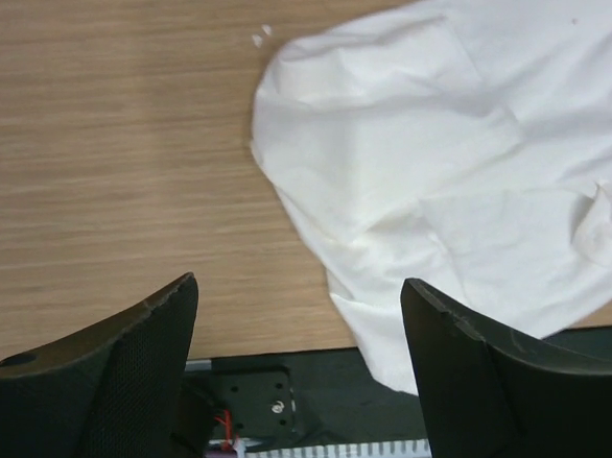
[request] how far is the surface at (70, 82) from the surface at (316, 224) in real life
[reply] 216 millimeters or so.
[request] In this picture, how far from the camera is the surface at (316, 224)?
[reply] About 340 millimeters from the camera.
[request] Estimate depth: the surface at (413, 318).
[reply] It's about 132 millimeters away.
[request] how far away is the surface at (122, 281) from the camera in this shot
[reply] 349 millimeters from the camera.
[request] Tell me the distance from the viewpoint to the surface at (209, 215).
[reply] The camera is 336 millimeters from the surface at (209, 215).
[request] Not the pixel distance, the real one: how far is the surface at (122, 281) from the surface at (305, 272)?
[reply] About 156 millimeters apart.
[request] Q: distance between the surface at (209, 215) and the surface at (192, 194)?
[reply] Estimated: 21 millimeters.
